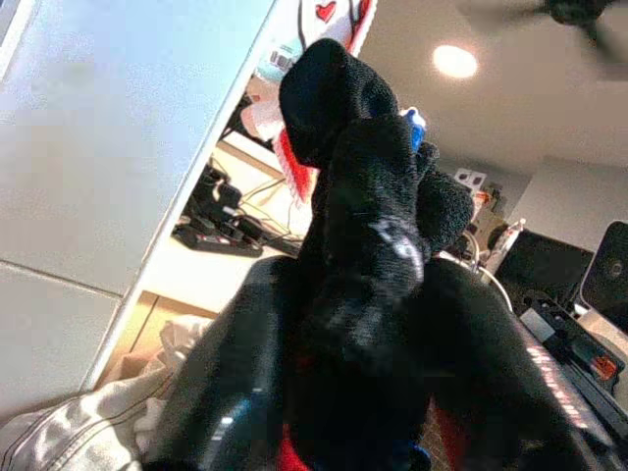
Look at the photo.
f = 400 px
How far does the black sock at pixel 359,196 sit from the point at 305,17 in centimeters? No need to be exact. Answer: About 39 cm
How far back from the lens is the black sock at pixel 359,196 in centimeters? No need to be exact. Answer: About 8 cm
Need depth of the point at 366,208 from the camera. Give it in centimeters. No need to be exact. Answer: About 8 cm
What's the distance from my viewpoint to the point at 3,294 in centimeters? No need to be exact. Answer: About 25 cm
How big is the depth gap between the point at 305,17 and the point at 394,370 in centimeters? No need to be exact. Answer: About 34 cm
